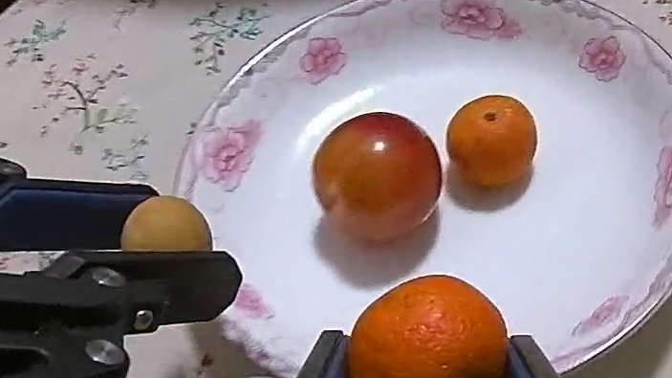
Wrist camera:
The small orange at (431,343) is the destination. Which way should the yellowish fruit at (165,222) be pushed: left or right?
right
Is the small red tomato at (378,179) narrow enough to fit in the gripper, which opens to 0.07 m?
yes
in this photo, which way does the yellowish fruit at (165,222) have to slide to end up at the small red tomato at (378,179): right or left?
right
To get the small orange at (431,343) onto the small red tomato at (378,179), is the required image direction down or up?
up
